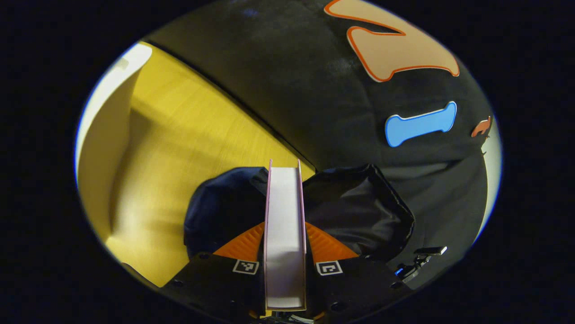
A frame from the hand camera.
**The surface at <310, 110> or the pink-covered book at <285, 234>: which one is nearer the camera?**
pink-covered book at <285, 234>

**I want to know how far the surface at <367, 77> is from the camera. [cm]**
19.1

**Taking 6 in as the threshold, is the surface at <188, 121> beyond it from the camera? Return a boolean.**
True

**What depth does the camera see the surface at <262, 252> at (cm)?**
9.1

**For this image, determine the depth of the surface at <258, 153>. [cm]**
39.0

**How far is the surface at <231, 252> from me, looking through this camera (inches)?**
3.2

